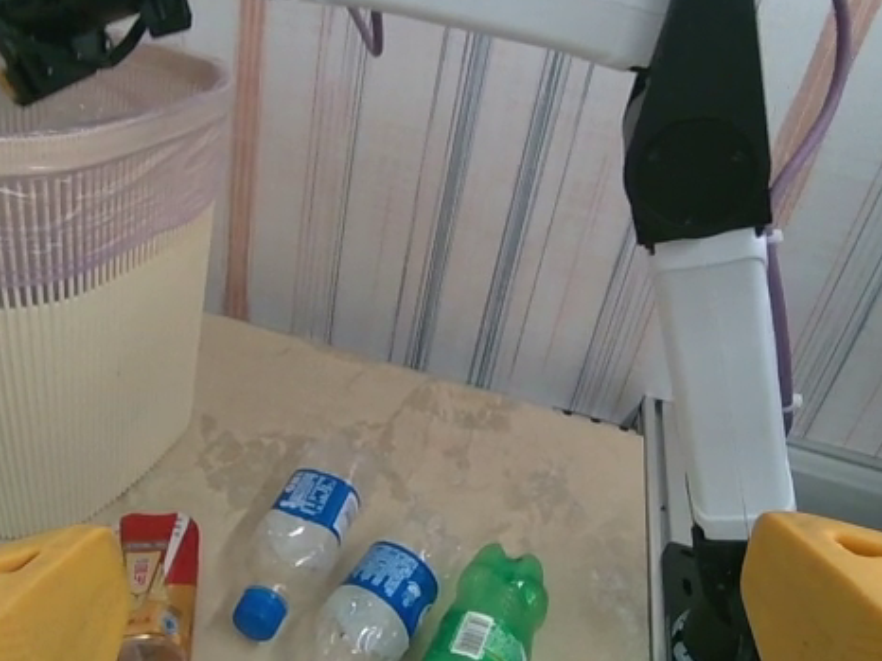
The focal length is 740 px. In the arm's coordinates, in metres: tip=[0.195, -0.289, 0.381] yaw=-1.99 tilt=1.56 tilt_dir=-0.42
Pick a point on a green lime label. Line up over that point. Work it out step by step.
Green lime label: at (481, 641)
Going straight down, the gripper lands: below the image
Offset right in the image: about 0.077 m
Offset up in the image: about 0.222 m
Image right, in the arm's axes = (cos(yaw), sin(yaw)) = (cos(-1.99), sin(-1.99)) = (-0.407, -0.913)
Image up, in the arm's axes = (-sin(yaw), cos(yaw)) = (0.913, -0.407)
Move = offset right * image right + offset up * image up = 0.077 * (-0.407, -0.913) + 0.222 * (0.913, -0.407) = (0.171, -0.161) m
New position = tip + move = (0.195, -0.289) + (0.171, -0.161) = (0.366, -0.450) m
Length of the move = sqrt(0.171^2 + (-0.161)^2) = 0.235 m
Lined up before the move (within 0.02 m)? 0.235 >= 0.02, so no
